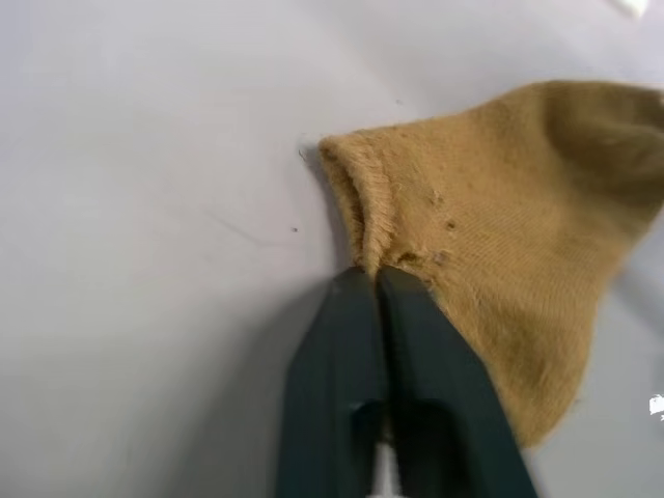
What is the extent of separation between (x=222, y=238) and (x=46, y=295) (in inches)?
1.40

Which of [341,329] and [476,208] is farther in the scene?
[476,208]

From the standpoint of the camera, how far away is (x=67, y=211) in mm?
83

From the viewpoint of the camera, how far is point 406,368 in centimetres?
6.4

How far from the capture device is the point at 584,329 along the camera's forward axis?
4.24 inches

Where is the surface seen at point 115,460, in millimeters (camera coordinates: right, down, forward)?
(-37, 35, 68)

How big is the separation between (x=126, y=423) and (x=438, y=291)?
0.243 ft

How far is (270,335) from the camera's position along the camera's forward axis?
0.288 ft

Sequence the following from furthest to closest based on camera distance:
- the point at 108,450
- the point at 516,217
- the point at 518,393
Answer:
the point at 516,217 → the point at 518,393 → the point at 108,450

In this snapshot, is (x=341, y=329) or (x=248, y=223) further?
(x=248, y=223)

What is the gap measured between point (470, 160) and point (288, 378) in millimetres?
99

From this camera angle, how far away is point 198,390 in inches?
3.05

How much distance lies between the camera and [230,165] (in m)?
0.102

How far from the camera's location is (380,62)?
0.145 metres

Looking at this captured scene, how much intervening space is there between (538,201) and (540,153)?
2.4 cm

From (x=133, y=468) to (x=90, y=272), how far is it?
1.47 inches

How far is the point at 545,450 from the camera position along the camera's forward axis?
0.094 meters

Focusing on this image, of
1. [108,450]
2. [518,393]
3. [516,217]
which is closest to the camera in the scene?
[108,450]

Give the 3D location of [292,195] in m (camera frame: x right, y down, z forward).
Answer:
(-0.010, -0.014, 0.104)

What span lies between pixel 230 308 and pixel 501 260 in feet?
0.245

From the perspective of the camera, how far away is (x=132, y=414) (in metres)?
0.072

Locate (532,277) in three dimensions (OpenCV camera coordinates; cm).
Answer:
(5.6, 0.7, 11.4)

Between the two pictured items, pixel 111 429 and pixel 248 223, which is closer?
pixel 111 429
